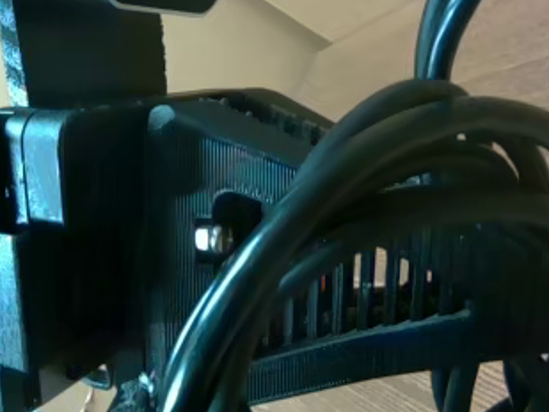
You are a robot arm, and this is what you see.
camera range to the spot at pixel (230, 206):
11 cm
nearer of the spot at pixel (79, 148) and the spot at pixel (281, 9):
the spot at pixel (79, 148)
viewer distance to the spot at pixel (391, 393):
47 cm
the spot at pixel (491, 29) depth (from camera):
58 cm
